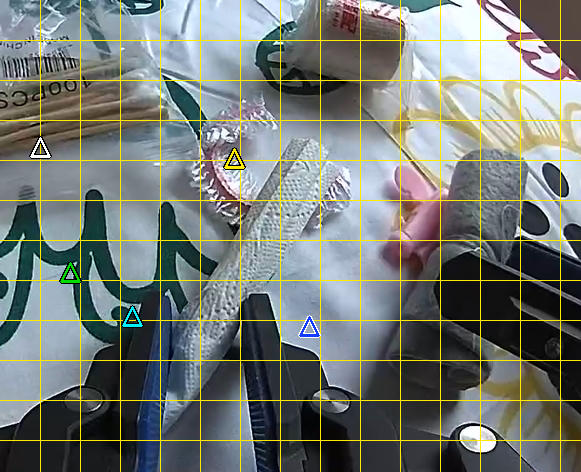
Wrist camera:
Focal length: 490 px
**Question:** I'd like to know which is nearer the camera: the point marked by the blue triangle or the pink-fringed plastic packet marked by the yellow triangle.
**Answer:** The point marked by the blue triangle.

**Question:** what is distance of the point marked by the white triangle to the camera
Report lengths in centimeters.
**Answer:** 14.3 cm.

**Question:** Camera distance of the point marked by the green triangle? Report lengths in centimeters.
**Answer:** 12.8 cm.

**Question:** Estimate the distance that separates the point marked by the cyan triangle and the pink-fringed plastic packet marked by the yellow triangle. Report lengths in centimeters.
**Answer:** 6.6 cm.

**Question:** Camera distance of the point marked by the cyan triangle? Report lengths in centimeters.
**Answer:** 12.7 cm.

